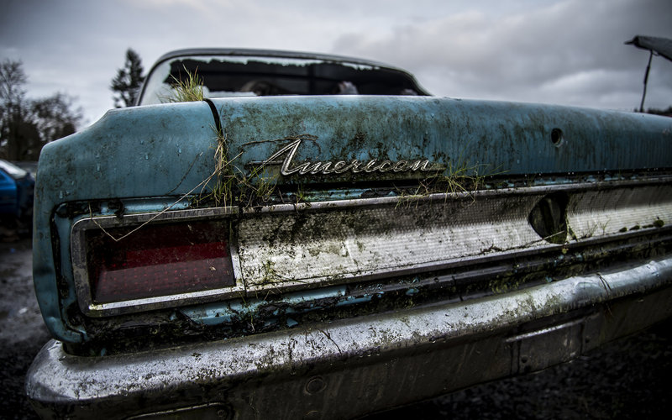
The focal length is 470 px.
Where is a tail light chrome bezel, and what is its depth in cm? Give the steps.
Location: (139, 224)
Edge pixels: (72, 268), (237, 251)
Size in pixels = sqrt((237 - 72)**2 + (268 - 251)**2) = 166 px
Actual size ~ 21.4 cm
Distance from the camera = focal length * actual size / size in pixels = 470 * 21.4 / 166 = 60.6 cm
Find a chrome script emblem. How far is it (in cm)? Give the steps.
Location: (343, 164)
Edge pixels: (250, 162), (443, 169)
Size in pixels = sqrt((443 - 250)**2 + (169 - 162)**2) = 193 px
Actual size ~ 28.7 cm
Distance from the camera = focal length * actual size / size in pixels = 470 * 28.7 / 193 = 69.9 cm
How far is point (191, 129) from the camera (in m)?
0.649
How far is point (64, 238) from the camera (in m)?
0.596
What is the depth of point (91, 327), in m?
0.607
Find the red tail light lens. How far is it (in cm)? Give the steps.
Location: (158, 260)
Edge pixels: (87, 269), (228, 252)
Size in pixels = sqrt((228 - 87)**2 + (269 - 252)**2) = 142 px
Actual size ~ 19.1 cm
Distance from the camera = focal length * actual size / size in pixels = 470 * 19.1 / 142 = 63.2 cm
